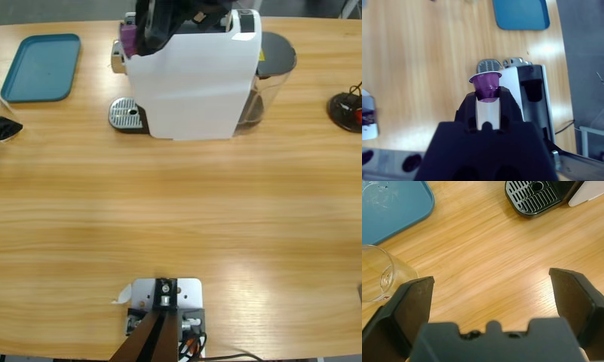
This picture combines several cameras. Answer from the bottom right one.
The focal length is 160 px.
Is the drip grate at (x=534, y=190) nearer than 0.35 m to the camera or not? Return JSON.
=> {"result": true}
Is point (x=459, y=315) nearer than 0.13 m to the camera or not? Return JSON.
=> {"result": false}
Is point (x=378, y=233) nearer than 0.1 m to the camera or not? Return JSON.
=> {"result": false}
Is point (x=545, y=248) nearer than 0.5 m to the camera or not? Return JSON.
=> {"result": true}
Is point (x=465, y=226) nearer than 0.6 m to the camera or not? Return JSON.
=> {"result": true}
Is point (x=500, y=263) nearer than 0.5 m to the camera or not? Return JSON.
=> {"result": true}
